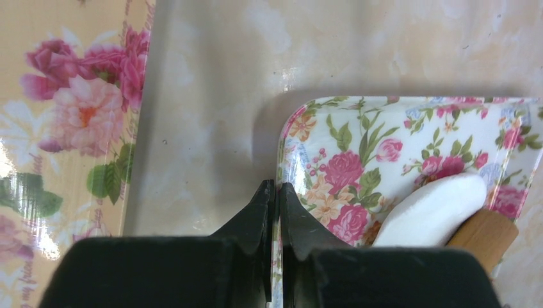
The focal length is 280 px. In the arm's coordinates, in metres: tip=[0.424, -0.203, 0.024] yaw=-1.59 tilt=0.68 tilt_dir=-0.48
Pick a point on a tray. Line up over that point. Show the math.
Tray: pixel (74, 59)
Where the gripper would land: (272, 186)
Gap right in the image: about -0.082 m
Gap up in the image: about 0.064 m
Image right, in the arm's axes = (cos(yaw), sin(yaw)) = (cos(-1.59), sin(-1.59)) = (-0.019, -1.000)
Image up, in the arm's axes = (-sin(yaw), cos(yaw)) = (1.000, -0.019)
Move = gap right * image right + gap up * image up = -0.082 * (-0.019, -1.000) + 0.064 * (1.000, -0.019) = (0.066, 0.081) m
Goal = tip + move = (0.424, -0.203) + (0.066, 0.081) = (0.490, -0.122) m
Distance to move = sqrt(0.066^2 + 0.081^2) = 0.104 m
Lined up before the move (within 0.02 m)? 0.104 >= 0.02, so no
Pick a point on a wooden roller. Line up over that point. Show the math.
Wooden roller: pixel (485, 235)
Where the gripper would land: (272, 186)
Gap right in the image: about 0.160 m
Gap up in the image: about -0.053 m
Image right, in the arm's axes = (cos(yaw), sin(yaw)) = (cos(-1.59), sin(-1.59)) = (-0.019, -1.000)
Image up, in the arm's axes = (-sin(yaw), cos(yaw)) = (1.000, -0.019)
Move = gap right * image right + gap up * image up = 0.160 * (-0.019, -1.000) + (-0.053) * (1.000, -0.019) = (-0.056, -0.159) m
Goal = tip + move = (0.424, -0.203) + (-0.056, -0.159) = (0.368, -0.362) m
Distance to move = sqrt((-0.056)^2 + (-0.159)^2) = 0.169 m
Lined up before the move (within 0.02 m)? 0.169 >= 0.02, so no
